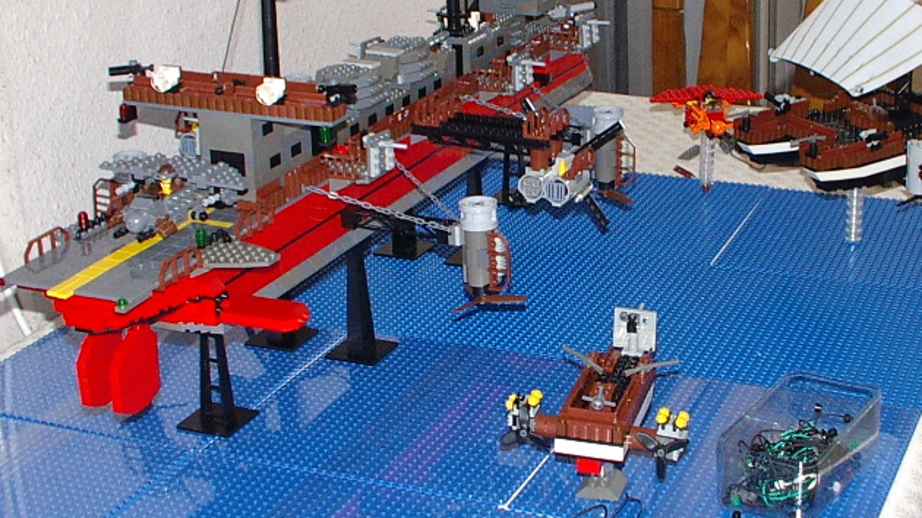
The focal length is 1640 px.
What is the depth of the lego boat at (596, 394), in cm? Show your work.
Opposite edges: (616, 309), (616, 500)
Actual size ~ 14.0 cm
Size in pixels = 500 - 309 = 191 px
Distance = focal length * actual size / size in pixels = 1640 * 14.0 / 191 = 120.2 cm
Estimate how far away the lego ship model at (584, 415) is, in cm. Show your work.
Opposite edges: (617, 308), (616, 500)
Actual size ~ 14.1 cm
Size in pixels = sqrt((617 - 616)**2 + (500 - 308)**2) = 192 px
Distance = focal length * actual size / size in pixels = 1640 * 14.1 / 192 = 120.4 cm
